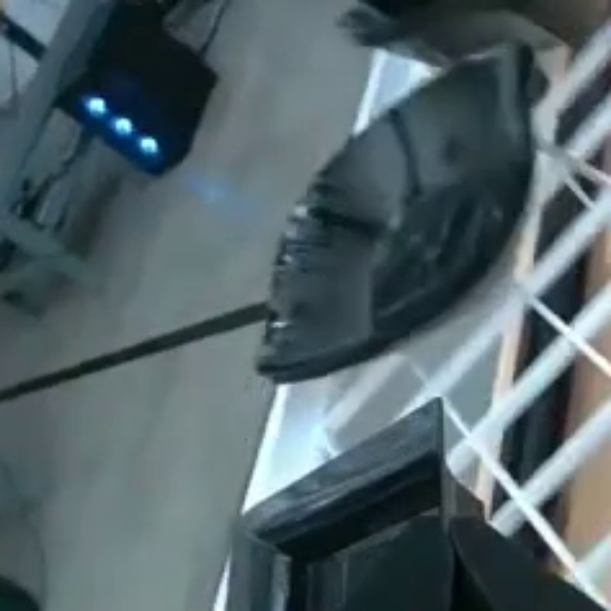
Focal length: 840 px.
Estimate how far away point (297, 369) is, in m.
0.234
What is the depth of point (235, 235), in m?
2.610
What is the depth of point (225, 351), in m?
2.314
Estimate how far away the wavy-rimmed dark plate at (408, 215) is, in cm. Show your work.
Real span ≈ 10.6 cm
Edges: (258, 366), (536, 89)
Apparent span = √((536 - 258)² + (366 - 89)²) = 392 px
Distance from the camera = focal length × real span / apparent span = 840 × 10.6 / 392 = 22.7 cm
